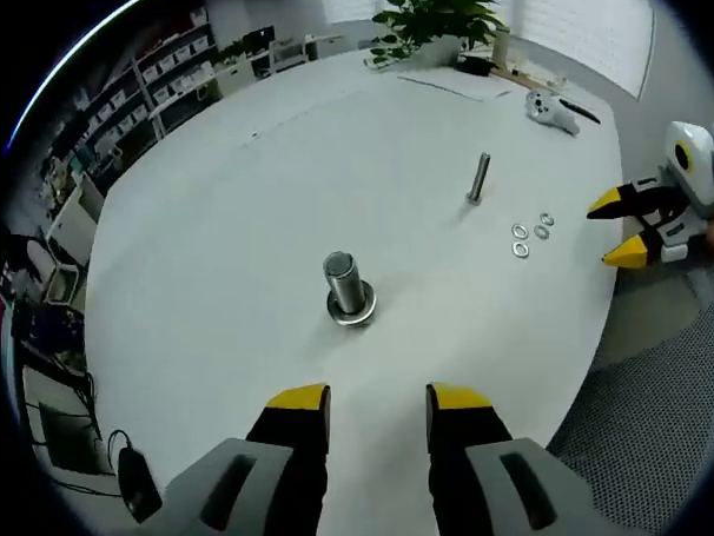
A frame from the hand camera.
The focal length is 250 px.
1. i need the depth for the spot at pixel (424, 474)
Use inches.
4.9 inches
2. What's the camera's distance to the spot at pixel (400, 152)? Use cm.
30.6 centimetres
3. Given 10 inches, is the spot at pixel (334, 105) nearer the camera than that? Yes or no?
no
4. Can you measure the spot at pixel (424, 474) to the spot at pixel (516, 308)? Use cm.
15.2 centimetres
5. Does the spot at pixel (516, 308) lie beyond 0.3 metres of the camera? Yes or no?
no
